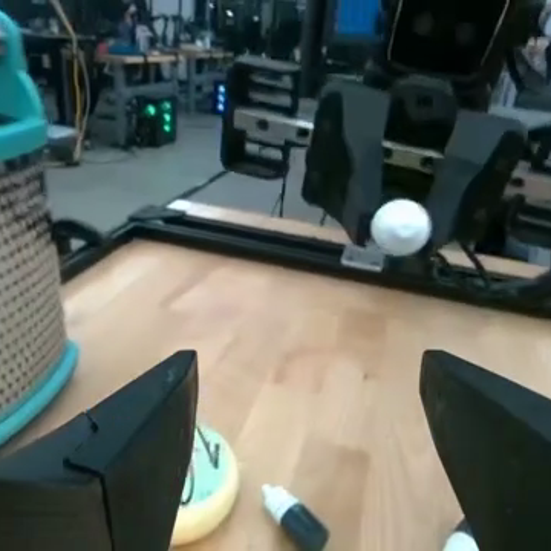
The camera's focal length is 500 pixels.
**Question:** Based on this camera view, which vertical direction (down or up) decreases the gripper's distance from the small bottle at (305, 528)?
**Answer:** Down.

**Question:** do the fingertips overshoot the small bottle when the gripper goes 20 cm forward? (yes/no)
**Answer:** Yes.

